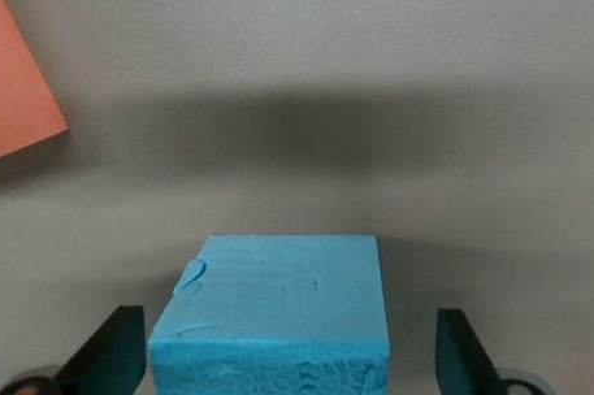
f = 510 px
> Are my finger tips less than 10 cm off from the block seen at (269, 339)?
yes
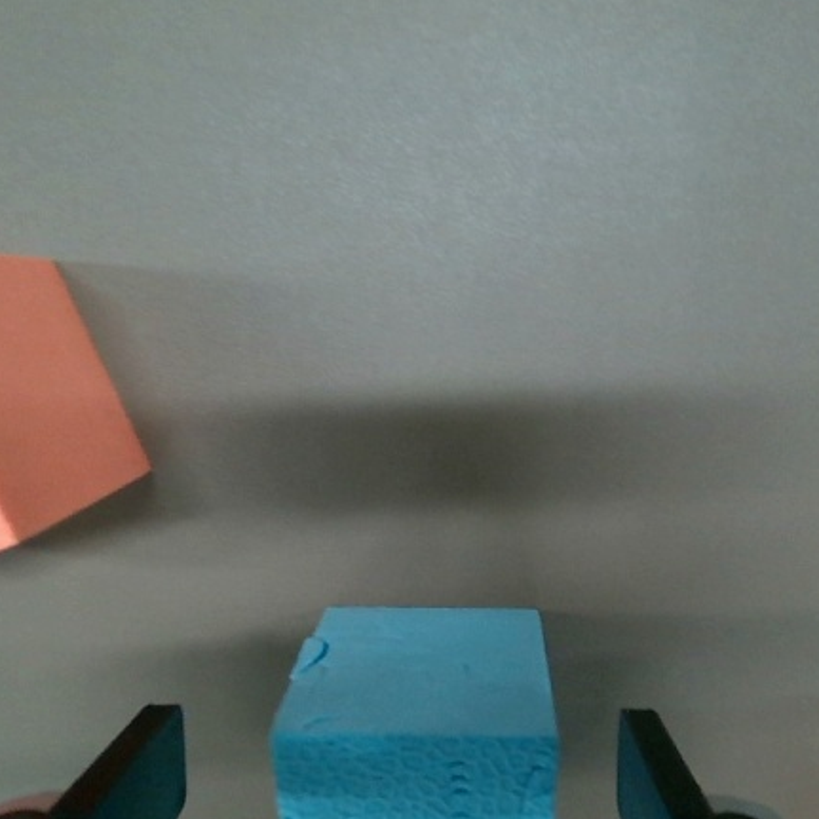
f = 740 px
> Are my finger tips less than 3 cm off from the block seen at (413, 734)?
yes
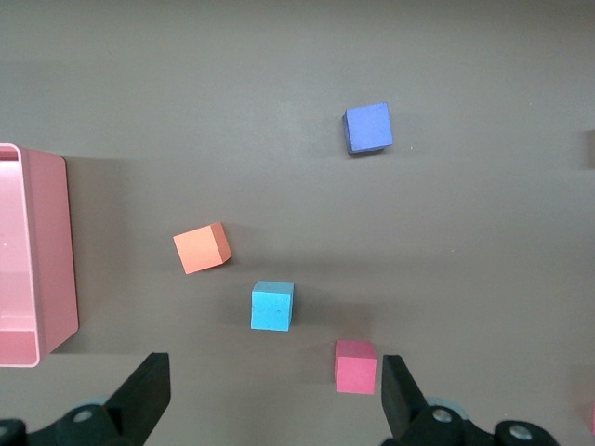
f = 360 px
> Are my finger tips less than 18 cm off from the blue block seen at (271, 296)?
no
